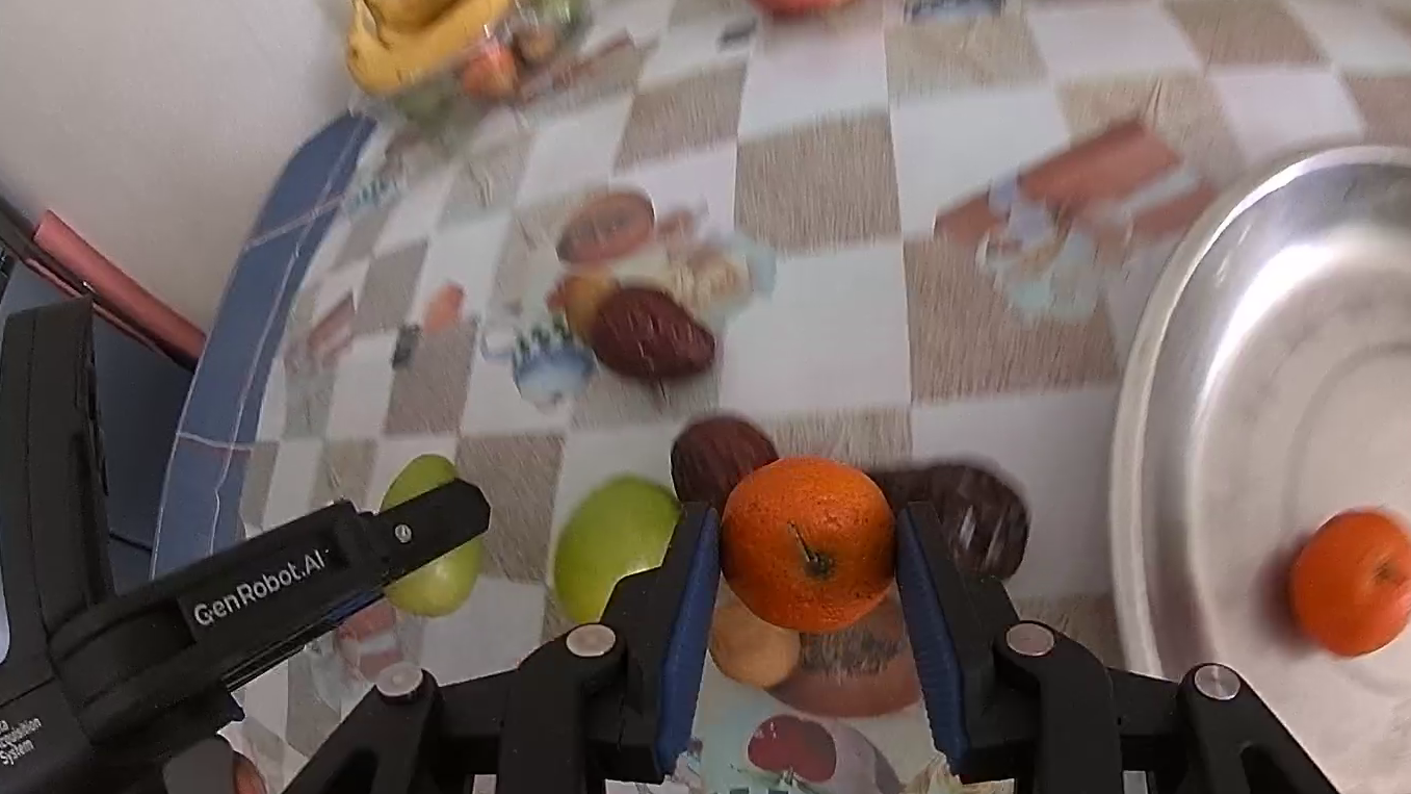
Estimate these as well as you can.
the wrinkled dark-brown date at 645,334 aperture needed - 3 cm
